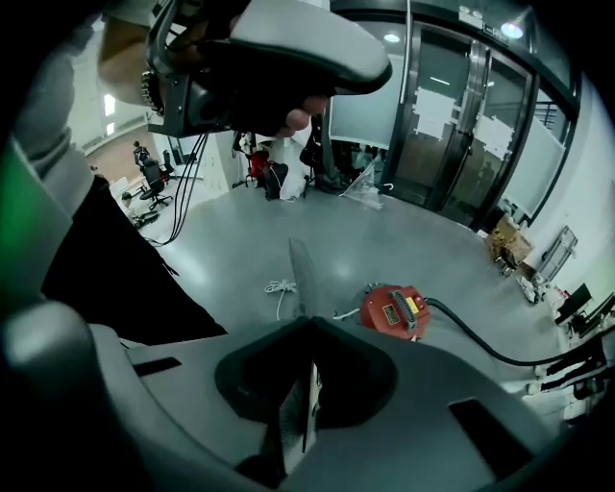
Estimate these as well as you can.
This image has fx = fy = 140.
### Order pixel (184,228) and the vacuum located at (394,310) by distance to the camera: which is closest?
the vacuum located at (394,310)

### Is the camera more than 3 m away from pixel (205,221)?
no

### What distance is pixel (224,255) from the camera at? A rough figure will do.
roughly 1.2 m

### Which one's nearer, pixel (205,166) or pixel (332,152)?
pixel (332,152)

### In terms of distance from the camera, does pixel (405,186) exceed pixel (346,158)?
no

